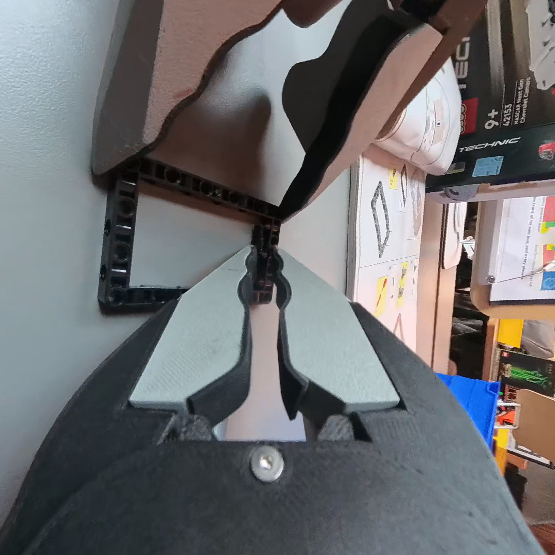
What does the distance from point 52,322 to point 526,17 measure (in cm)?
50.2

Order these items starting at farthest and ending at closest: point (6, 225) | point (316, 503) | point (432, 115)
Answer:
point (432, 115)
point (6, 225)
point (316, 503)

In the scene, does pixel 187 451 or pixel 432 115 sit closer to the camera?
pixel 187 451

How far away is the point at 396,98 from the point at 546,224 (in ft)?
1.52

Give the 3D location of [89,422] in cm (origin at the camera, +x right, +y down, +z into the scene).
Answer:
(-4.1, 3.2, 5.8)

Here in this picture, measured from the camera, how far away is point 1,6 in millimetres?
72

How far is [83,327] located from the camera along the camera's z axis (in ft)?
0.31

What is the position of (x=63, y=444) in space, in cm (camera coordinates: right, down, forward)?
(-4.4, 3.4, 5.4)

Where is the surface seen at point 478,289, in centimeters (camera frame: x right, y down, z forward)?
(33.0, 1.9, 47.0)

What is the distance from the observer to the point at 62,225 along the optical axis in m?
0.09

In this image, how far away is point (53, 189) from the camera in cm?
8.5

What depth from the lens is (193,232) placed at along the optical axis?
125 millimetres

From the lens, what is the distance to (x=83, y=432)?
0.06m

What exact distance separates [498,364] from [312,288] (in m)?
2.09

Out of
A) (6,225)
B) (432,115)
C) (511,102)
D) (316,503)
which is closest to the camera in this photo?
(316,503)

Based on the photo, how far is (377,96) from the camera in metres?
0.11

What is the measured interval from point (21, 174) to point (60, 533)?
0.09m

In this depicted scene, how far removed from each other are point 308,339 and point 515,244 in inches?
19.92

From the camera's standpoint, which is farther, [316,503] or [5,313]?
[5,313]

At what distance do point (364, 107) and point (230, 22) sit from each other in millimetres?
65

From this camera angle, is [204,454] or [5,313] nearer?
[204,454]

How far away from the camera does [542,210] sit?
42.1 cm

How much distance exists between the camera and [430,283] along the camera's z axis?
47.0cm
